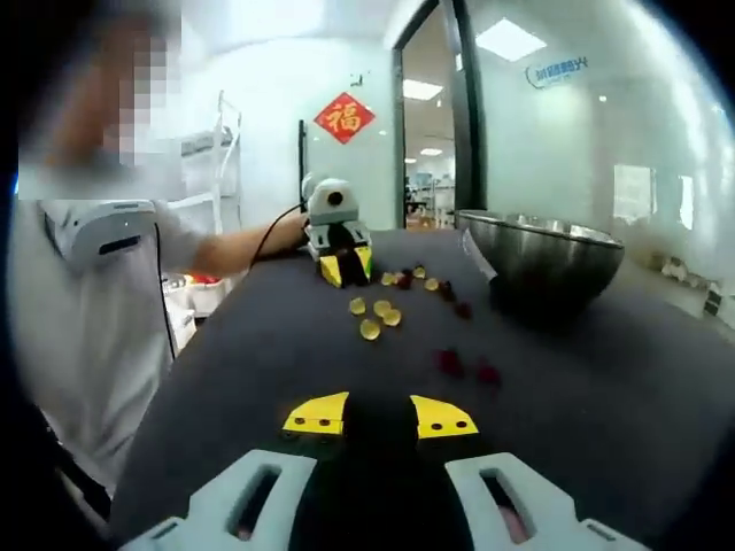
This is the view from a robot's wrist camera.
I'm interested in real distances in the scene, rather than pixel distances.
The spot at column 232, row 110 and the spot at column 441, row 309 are 2.3m apart.
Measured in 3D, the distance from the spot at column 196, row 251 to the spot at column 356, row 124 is 1.6m.
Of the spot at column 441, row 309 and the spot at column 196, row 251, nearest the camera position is the spot at column 441, row 309.
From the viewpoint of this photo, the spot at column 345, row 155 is 1.6m away.
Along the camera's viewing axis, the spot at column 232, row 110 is 1.4m out.
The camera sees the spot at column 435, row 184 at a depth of 2.3m.
